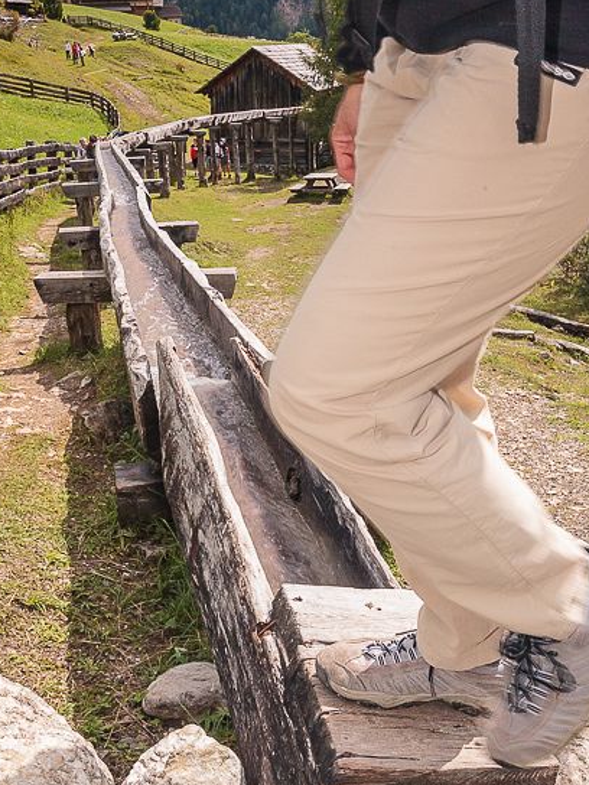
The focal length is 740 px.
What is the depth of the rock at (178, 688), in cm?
263.1
